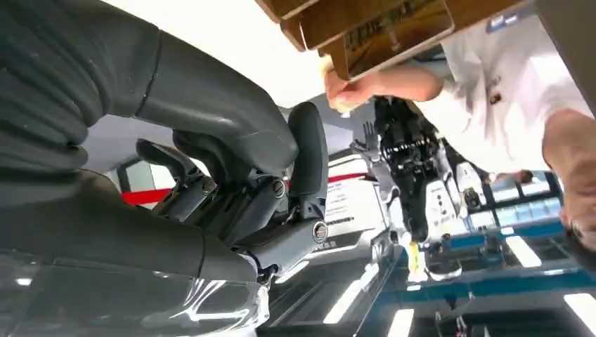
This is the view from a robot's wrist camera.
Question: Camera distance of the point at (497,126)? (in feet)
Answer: About 2.5 ft.

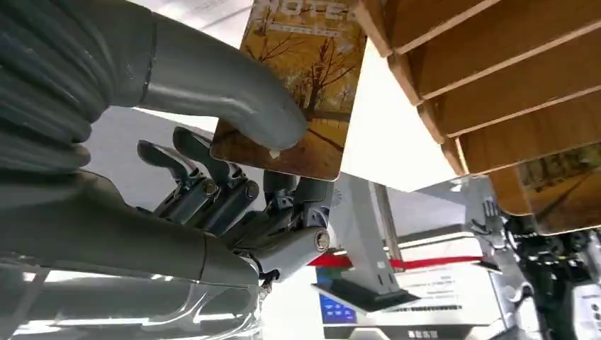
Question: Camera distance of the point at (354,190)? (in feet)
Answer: About 5.0 ft.

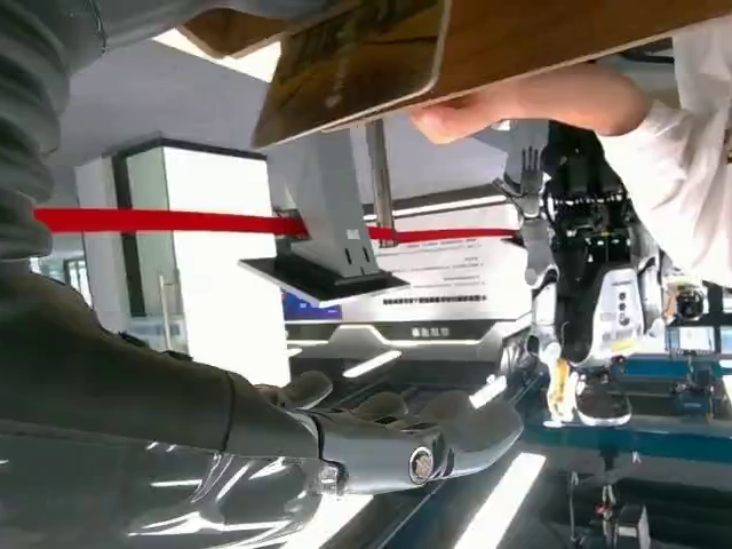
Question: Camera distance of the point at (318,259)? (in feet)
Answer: About 4.7 ft.

